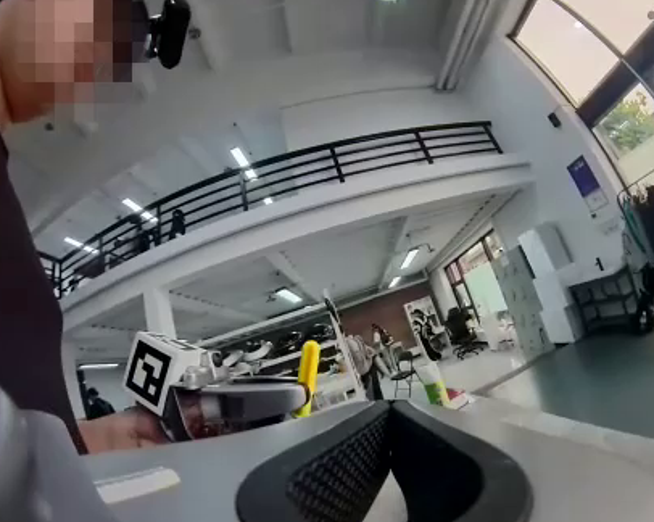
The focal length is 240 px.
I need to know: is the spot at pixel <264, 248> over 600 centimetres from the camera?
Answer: no
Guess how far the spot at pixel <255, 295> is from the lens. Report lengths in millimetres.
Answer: Around 5191 millimetres.
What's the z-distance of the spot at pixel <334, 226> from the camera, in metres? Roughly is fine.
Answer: Looks like 2.84 metres.
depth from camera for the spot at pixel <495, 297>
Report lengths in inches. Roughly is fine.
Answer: Estimated at 168 inches.
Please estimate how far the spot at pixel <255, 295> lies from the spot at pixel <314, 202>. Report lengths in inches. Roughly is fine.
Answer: Roughly 120 inches.
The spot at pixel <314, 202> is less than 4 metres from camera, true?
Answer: yes
